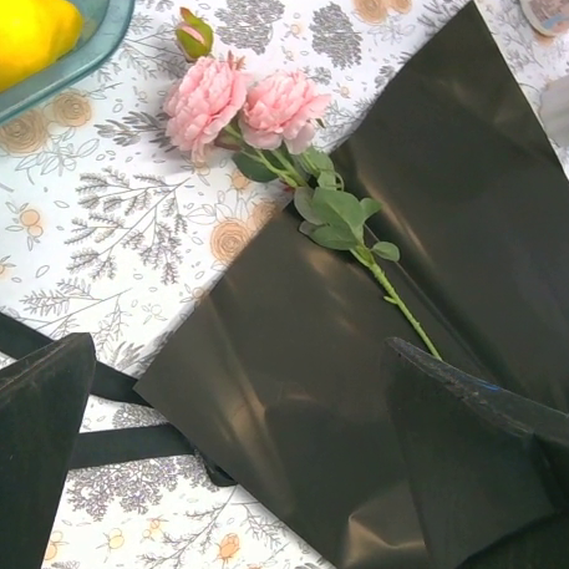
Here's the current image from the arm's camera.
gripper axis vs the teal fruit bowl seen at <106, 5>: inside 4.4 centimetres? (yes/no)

No.

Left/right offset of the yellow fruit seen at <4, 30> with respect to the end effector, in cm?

From here, 13.7 centimetres to the left.

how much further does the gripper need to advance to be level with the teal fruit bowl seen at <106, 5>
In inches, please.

9.5 inches in the pointing direction.

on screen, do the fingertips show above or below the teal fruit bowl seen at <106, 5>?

In the picture, the fingertips are below the teal fruit bowl seen at <106, 5>.

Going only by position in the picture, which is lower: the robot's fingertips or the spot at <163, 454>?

The spot at <163, 454> is lower in the picture.

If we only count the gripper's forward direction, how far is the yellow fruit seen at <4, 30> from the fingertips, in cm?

The yellow fruit seen at <4, 30>: 21.2 centimetres.

